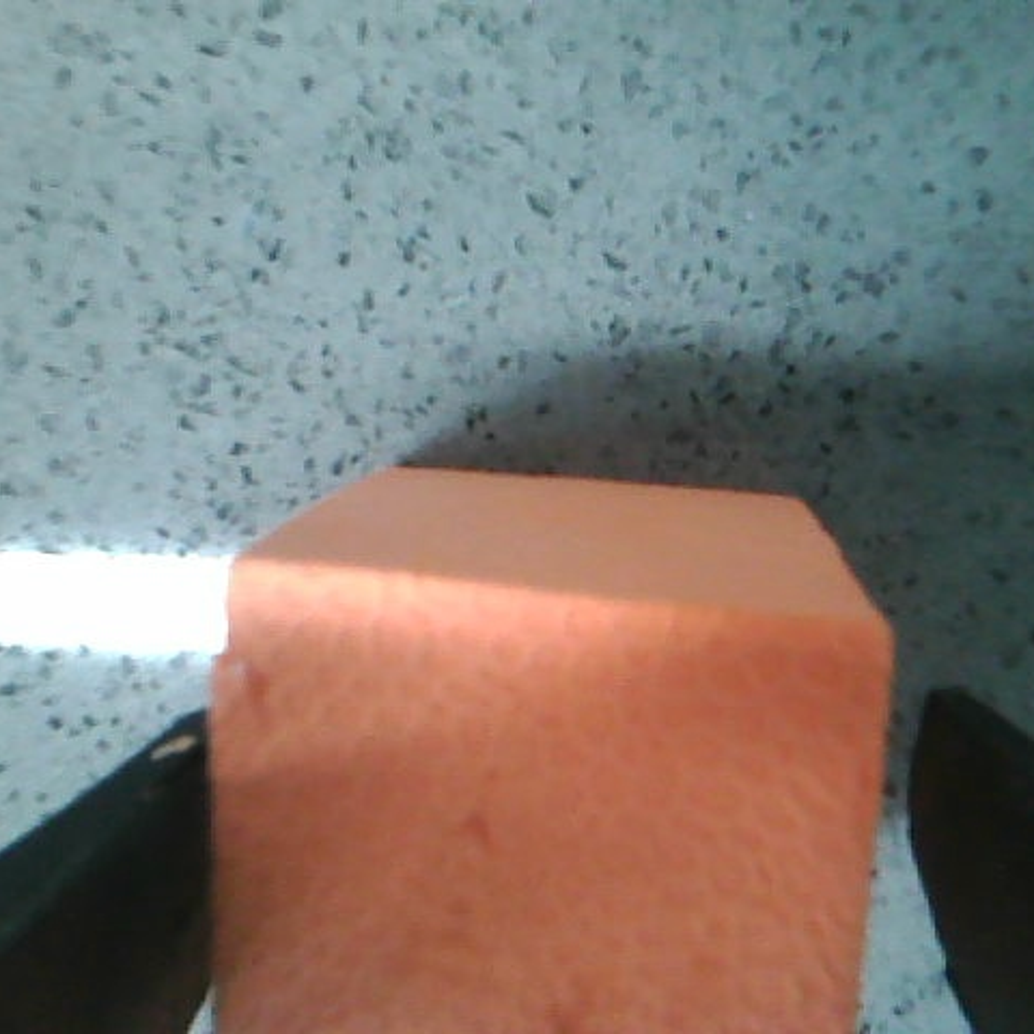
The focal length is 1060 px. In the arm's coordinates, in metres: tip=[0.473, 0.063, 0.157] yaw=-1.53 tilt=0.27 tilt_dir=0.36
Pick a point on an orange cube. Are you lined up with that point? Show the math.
Orange cube: pixel (550, 752)
Spot straight below the gripper: (599, 783)
Gap right in the picture ≈ -0.003 m
Gap up in the picture ≈ 0.012 m
Picture right, in the arm's axes = (cos(yaw), sin(yaw)) = (cos(-1.53), sin(-1.53)) = (0.041, -0.999)
Picture up, in the arm's axes = (-sin(yaw), cos(yaw)) = (0.999, 0.041)
Move = gap right × picture right + gap up × picture up = -0.003 × (0.041, -0.999) + 0.012 × (0.999, 0.041) = (0.012, 0.003) m
Goal = tip + move = (0.473, 0.063) + (0.012, 0.003) = (0.485, 0.066) m
Length of the move = √(0.012² + 0.003²) = 0.012 m
Lined up (within 0.02 m)? 0.012 < 0.02, so yes
